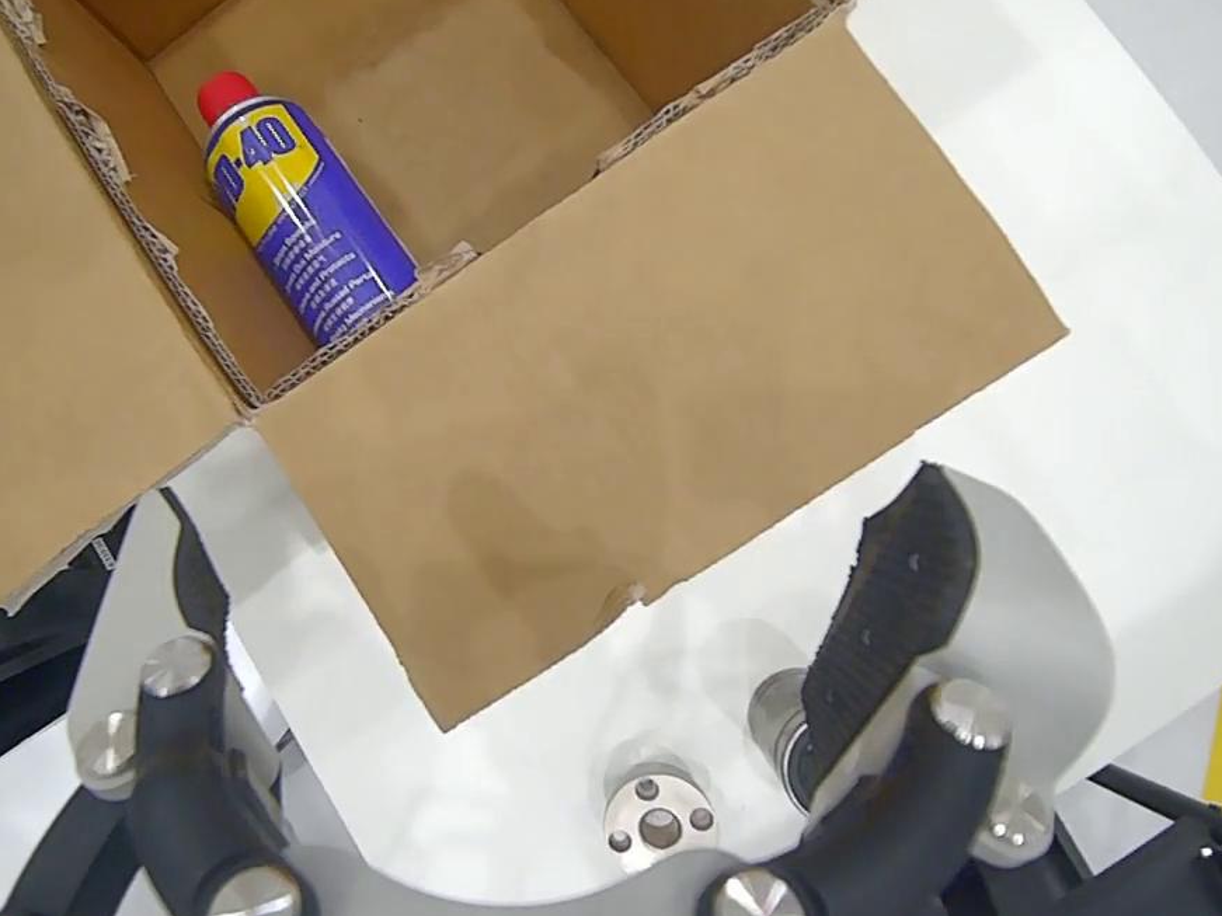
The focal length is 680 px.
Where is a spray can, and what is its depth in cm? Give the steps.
Location: (298, 225)
Endpoints: (242, 233), (344, 163)
Apparent span = sqrt((344 - 242)^2 + (233 - 163)^2) = 124 px
Physical span: about 6.1 cm
Depth = focal length * physical span / apparent span = 680 * 6.1 / 124 = 33.5 cm
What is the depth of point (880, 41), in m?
0.356
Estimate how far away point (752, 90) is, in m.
0.204
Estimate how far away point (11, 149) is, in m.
0.229
